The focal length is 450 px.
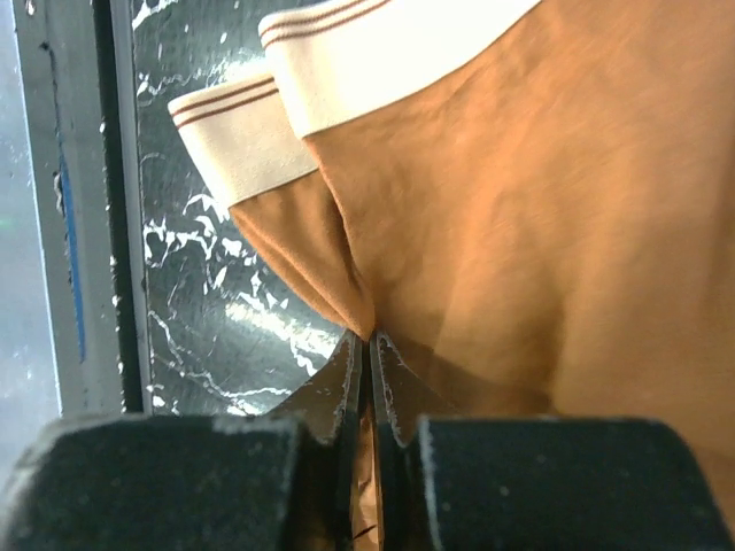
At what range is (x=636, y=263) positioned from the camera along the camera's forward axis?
106 millimetres

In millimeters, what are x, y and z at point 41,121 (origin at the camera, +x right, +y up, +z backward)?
(-241, 116, -325)

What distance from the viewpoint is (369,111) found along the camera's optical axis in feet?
0.462

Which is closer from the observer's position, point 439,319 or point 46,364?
point 439,319

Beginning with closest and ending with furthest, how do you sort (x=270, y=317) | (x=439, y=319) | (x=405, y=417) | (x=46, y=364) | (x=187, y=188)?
(x=405, y=417) < (x=439, y=319) < (x=270, y=317) < (x=187, y=188) < (x=46, y=364)

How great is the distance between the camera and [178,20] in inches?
8.47

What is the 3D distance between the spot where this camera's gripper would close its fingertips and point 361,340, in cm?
1.7

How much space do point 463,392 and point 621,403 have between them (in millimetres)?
43

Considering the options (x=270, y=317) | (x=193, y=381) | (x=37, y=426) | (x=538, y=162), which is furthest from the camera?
(x=37, y=426)

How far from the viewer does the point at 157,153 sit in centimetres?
24.5

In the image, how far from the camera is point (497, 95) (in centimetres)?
12.0

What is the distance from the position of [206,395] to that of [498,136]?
21.3 centimetres

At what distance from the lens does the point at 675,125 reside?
0.098 meters

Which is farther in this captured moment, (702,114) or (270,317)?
(270,317)

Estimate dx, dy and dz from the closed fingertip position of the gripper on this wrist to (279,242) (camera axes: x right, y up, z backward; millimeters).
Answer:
(-28, 31, 4)

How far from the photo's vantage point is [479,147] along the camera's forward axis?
0.413ft

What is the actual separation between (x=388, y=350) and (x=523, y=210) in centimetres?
5.2

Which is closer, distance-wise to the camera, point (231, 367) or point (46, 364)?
point (231, 367)

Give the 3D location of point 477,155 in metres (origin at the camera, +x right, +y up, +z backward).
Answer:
(0.030, 0.035, -0.127)

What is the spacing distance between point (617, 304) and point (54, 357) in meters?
0.453

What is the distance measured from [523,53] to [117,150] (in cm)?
26.3

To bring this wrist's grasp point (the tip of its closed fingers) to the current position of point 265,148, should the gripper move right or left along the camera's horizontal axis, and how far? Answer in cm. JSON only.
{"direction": "left", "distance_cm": 3.4}

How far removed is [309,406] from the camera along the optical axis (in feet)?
0.275

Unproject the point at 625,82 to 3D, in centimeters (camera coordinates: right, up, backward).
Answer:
(5.8, 4.5, -10.2)

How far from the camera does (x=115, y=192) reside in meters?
0.289

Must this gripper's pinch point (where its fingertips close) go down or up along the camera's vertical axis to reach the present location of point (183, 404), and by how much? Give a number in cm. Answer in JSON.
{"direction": "down", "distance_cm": 5.7}

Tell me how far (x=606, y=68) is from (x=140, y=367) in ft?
1.066
